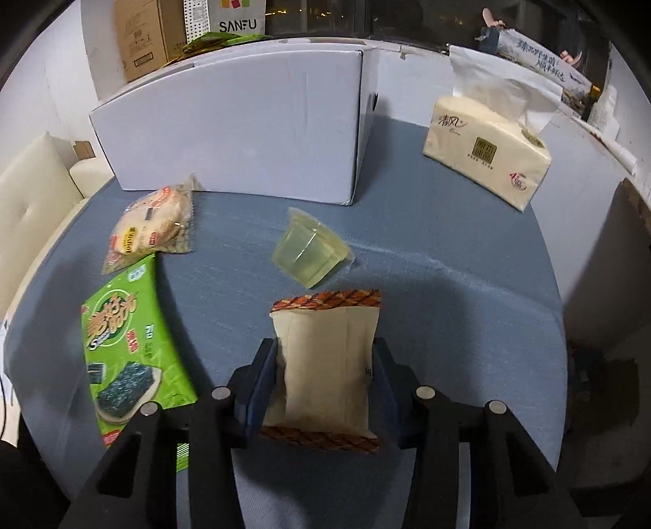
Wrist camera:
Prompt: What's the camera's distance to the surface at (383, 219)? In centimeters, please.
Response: 18.2 cm

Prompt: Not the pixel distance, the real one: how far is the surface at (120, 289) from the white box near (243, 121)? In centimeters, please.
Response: 14.4 cm

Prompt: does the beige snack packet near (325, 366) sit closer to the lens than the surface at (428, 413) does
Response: no

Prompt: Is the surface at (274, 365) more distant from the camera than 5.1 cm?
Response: yes

